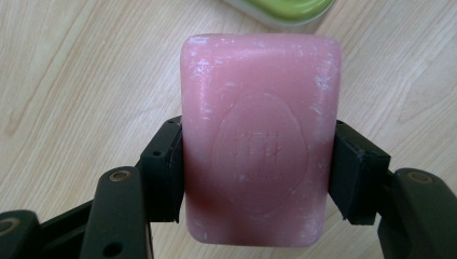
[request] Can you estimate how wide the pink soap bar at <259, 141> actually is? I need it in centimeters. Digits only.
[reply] 4.9
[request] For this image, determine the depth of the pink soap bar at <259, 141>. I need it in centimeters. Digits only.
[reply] 7.3
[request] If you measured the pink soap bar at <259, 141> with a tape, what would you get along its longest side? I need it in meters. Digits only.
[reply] 0.071
